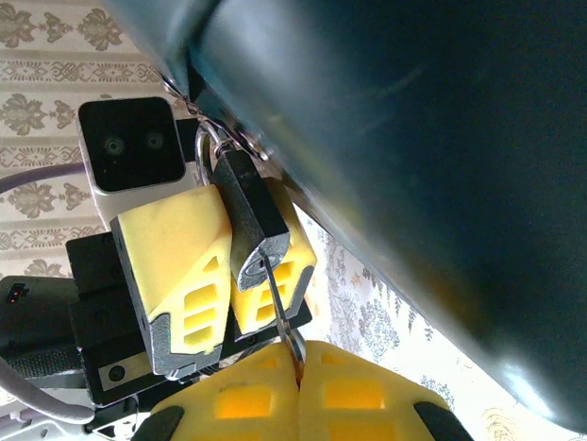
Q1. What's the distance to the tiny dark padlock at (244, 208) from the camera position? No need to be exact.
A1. 0.09 m

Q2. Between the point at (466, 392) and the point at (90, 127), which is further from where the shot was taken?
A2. The point at (466, 392)

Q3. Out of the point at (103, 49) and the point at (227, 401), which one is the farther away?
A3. The point at (103, 49)

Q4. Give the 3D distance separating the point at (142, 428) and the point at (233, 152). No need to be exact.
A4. 0.06 m

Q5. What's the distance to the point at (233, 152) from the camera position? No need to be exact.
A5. 0.10 m

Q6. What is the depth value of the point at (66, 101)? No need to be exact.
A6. 0.63 m

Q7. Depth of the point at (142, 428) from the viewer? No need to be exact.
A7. 0.06 m

